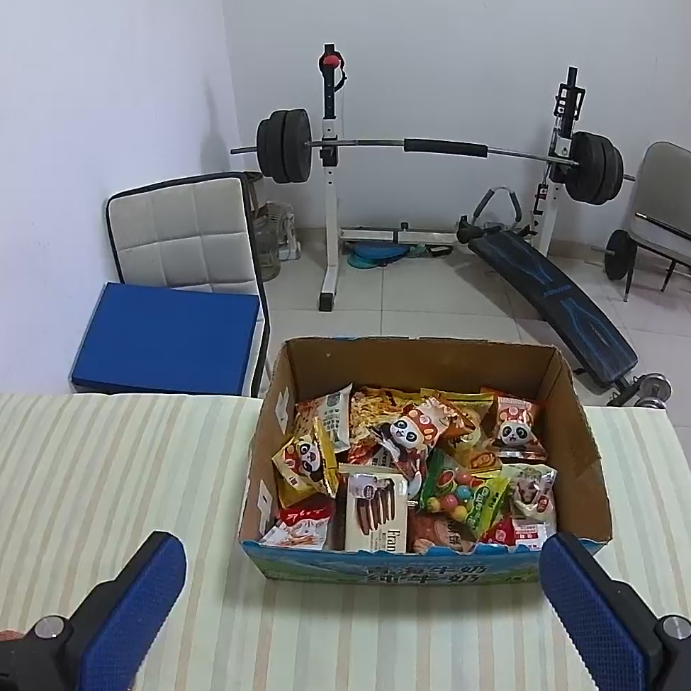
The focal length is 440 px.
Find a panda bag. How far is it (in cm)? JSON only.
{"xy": [304, 462], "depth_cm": 41.7}
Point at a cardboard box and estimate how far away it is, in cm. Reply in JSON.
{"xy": [312, 369], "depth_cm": 49.4}
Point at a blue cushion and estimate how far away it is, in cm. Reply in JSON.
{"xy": [150, 340], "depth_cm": 93.1}
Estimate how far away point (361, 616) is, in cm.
39.5
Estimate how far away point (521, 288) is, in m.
1.643
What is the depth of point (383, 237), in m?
2.006
